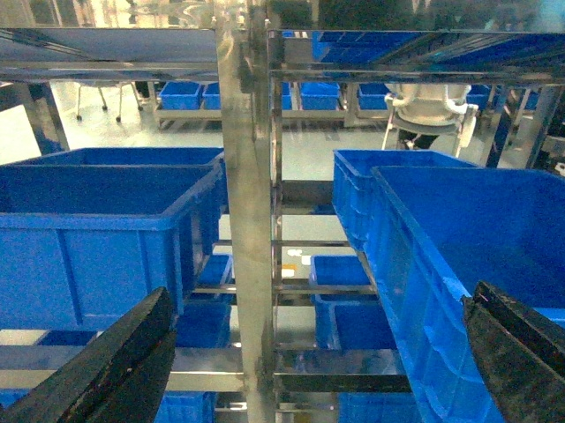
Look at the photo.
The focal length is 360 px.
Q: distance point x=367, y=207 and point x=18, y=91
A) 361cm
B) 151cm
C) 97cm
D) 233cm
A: C
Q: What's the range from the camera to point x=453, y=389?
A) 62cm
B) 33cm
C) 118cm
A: B
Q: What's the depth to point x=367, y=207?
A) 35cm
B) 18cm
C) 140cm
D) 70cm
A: D
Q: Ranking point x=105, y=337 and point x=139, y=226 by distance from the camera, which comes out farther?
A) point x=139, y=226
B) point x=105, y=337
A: A
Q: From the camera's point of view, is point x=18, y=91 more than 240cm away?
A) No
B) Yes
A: A
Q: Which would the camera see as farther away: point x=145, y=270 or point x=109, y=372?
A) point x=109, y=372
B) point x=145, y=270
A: B
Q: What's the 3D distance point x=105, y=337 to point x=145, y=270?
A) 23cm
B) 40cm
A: B
